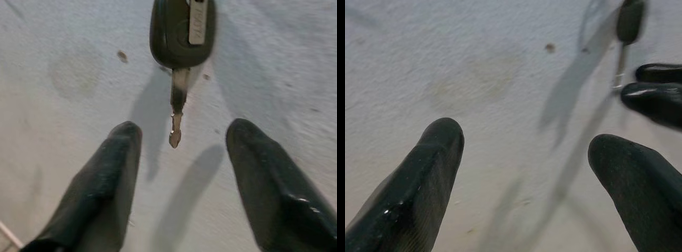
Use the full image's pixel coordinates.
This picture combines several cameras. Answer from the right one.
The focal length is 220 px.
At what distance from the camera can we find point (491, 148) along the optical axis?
8.10 inches

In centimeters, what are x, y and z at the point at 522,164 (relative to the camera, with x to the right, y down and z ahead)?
(0.8, 4.4, 23.0)

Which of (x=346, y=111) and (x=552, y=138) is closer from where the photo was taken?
(x=346, y=111)

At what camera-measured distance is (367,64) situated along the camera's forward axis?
0.135m

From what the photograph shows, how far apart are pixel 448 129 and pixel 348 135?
114mm

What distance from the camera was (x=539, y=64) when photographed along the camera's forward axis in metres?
0.179

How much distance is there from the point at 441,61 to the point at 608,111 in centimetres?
17.6

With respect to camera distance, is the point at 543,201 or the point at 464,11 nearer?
the point at 464,11

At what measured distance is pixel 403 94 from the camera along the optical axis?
0.502ft

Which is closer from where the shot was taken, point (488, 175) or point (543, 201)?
point (488, 175)

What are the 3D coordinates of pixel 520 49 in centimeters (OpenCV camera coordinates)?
(0.4, -5.7, 16.6)

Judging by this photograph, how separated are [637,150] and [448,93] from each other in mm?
134

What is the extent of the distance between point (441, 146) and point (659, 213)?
7.2 cm

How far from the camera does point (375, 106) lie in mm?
150

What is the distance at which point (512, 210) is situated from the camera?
0.264 metres

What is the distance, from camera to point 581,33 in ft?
0.578

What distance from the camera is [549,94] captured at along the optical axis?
0.197 meters
